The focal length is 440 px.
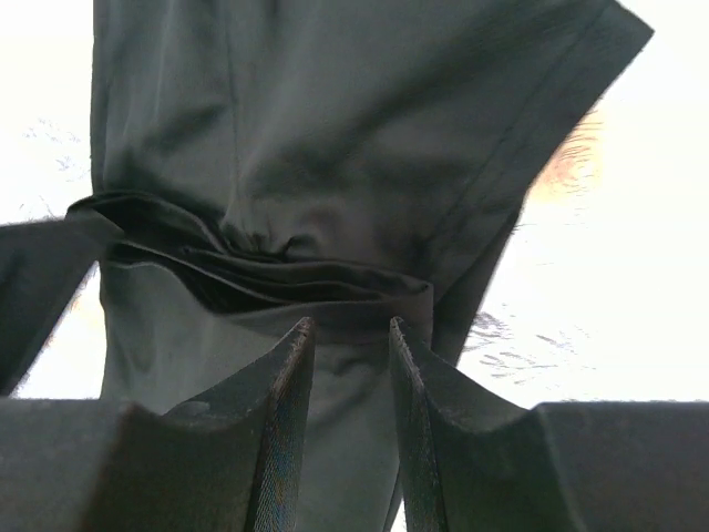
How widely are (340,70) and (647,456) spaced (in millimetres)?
163

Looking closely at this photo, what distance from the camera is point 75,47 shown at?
0.22m

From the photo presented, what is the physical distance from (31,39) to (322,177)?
0.628ft

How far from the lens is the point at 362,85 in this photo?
16.2 cm

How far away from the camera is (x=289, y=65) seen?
0.18 m

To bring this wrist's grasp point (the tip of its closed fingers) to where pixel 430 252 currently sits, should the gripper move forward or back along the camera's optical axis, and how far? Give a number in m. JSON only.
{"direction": "forward", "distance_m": 0.024}

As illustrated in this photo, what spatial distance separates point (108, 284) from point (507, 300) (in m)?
0.21

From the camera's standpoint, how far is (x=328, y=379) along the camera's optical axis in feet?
0.66

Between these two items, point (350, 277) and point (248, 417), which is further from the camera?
point (350, 277)

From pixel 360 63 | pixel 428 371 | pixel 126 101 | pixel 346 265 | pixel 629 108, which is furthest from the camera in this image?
pixel 126 101

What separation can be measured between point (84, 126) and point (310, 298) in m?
0.16

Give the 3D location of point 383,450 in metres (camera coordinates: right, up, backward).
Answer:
(0.014, -0.085, -0.205)

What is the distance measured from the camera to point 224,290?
0.691 ft

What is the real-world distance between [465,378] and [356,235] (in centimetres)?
9.9

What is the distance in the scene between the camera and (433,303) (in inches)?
6.97

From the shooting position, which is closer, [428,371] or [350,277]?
[428,371]

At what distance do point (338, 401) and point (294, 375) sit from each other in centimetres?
11.1

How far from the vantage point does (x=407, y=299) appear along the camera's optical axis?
0.574ft

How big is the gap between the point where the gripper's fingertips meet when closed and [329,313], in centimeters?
3.9

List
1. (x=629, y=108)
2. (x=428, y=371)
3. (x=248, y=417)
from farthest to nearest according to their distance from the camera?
1. (x=629, y=108)
2. (x=428, y=371)
3. (x=248, y=417)

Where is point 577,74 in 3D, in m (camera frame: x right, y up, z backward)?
(0.072, 0.063, -0.138)

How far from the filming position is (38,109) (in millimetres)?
247

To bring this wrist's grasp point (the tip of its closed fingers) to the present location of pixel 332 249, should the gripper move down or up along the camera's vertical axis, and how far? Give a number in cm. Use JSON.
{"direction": "up", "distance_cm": 2.8}

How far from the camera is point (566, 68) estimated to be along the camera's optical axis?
0.454ft

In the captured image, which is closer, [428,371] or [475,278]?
[428,371]

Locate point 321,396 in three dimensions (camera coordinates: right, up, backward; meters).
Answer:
(-0.016, -0.059, -0.204)

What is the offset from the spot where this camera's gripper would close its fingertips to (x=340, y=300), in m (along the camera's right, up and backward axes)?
(-0.005, 0.006, -0.038)
